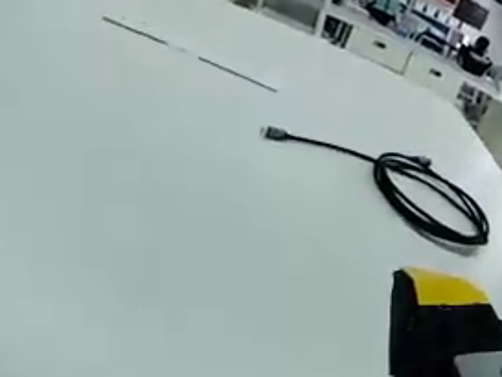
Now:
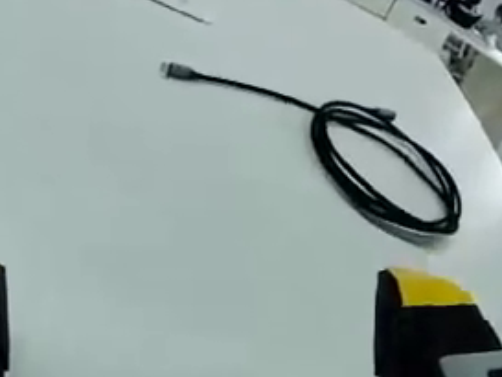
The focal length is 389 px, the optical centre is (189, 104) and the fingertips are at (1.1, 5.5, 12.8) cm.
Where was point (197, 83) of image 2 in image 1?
[286, 143]
